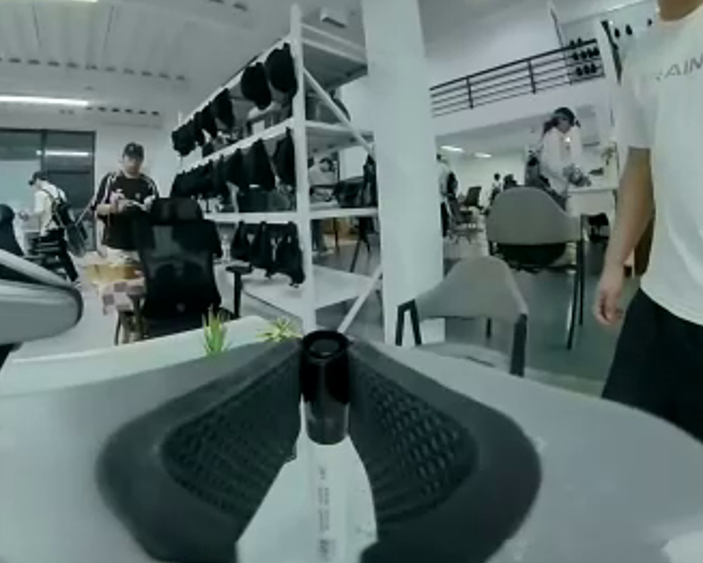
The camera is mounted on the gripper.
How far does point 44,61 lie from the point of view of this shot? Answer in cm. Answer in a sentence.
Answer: Point 44,61 appears at a camera distance of 212.9 cm.
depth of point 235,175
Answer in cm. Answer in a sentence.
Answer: The distance from the camera to point 235,175 is 162.6 cm.
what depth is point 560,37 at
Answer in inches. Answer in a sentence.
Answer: In camera coordinates, point 560,37 has a depth of 169.8 in.
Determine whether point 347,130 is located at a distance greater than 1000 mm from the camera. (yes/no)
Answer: Yes.
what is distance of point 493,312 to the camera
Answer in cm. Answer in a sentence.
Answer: Relative to the camera, point 493,312 sits at a depth of 128.7 cm.
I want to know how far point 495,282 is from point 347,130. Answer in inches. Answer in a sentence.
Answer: From point 495,282 to point 347,130 it is 37.9 in.
